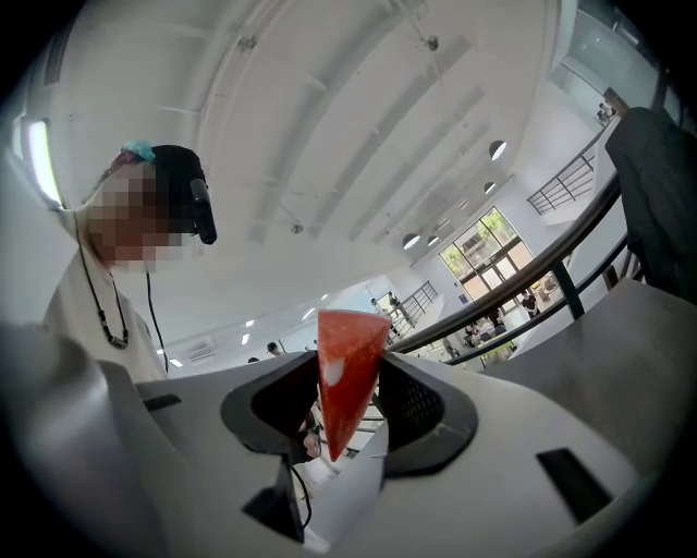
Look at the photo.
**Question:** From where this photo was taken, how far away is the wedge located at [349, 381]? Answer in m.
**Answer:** That's 0.08 meters.

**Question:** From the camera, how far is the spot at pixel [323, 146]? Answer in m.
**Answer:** The depth is 2.22 meters.

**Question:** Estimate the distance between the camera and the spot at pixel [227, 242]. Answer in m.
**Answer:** I'd estimate 2.46 meters.

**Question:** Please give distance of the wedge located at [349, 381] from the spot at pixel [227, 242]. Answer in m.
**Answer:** My estimate is 3.24 meters.

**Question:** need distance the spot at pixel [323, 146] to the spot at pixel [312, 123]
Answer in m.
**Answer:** That's roughly 0.56 meters.

